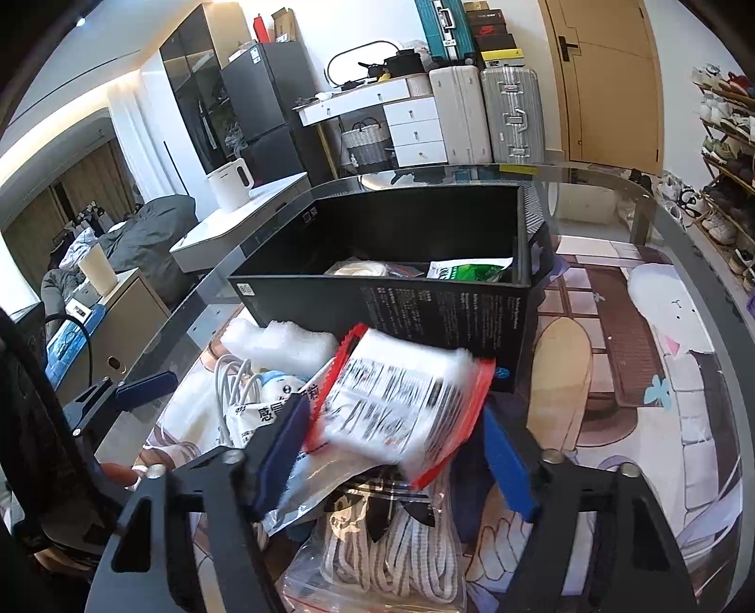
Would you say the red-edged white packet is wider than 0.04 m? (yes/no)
Yes.

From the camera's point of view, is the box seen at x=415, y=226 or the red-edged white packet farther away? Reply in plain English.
Of the two, the red-edged white packet and the box seen at x=415, y=226, the farther is the box.

